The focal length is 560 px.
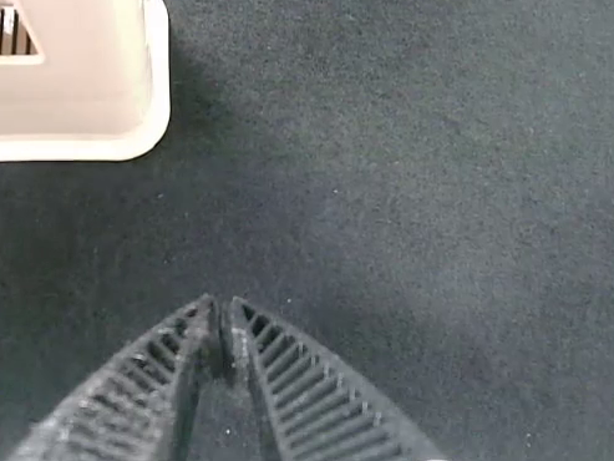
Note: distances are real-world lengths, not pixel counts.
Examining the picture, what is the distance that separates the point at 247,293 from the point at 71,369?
0.184 feet

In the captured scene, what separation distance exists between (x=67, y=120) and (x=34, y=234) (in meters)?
0.038

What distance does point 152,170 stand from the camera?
181 mm

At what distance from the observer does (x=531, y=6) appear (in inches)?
8.74

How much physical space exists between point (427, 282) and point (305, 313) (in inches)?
1.62

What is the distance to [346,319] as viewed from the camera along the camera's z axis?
7.01 inches

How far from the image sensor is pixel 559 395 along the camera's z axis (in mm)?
182

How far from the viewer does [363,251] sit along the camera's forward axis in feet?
0.606

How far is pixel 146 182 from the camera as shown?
18.0 cm

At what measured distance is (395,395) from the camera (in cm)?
17.4

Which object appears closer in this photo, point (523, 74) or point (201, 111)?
point (201, 111)

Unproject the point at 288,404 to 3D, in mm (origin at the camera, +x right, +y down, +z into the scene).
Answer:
(-3, 30, 98)

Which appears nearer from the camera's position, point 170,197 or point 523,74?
point 170,197

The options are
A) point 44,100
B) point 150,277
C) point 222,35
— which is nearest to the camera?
point 44,100

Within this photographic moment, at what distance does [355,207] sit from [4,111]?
0.357 ft

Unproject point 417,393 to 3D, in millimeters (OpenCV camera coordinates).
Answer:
(34, 50, 175)

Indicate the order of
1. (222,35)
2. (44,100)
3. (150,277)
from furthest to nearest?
1. (222,35)
2. (150,277)
3. (44,100)

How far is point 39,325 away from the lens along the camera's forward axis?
0.533 feet

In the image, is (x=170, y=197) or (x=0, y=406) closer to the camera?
(x=0, y=406)

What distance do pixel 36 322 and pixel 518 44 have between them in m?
0.192

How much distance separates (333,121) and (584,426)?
0.125 m

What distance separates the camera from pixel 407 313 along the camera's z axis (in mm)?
182

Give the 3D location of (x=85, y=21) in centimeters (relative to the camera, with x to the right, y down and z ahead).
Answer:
(-4.9, -4.6, 12.3)
